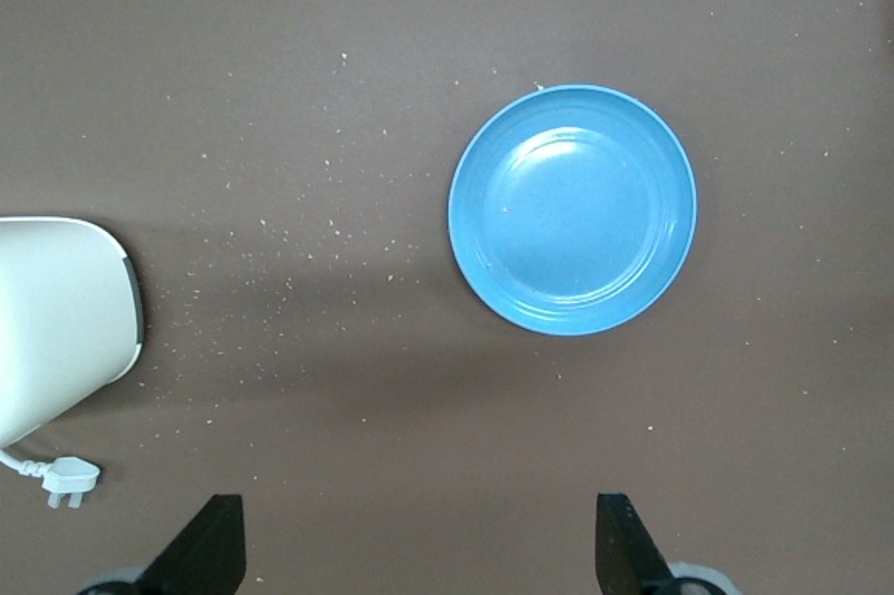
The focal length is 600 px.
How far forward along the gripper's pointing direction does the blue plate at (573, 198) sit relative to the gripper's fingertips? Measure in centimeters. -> Estimated 33.5 centimeters.
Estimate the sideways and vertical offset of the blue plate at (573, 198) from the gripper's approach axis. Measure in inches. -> It's 4.0 inches to the right and 4.0 inches up.
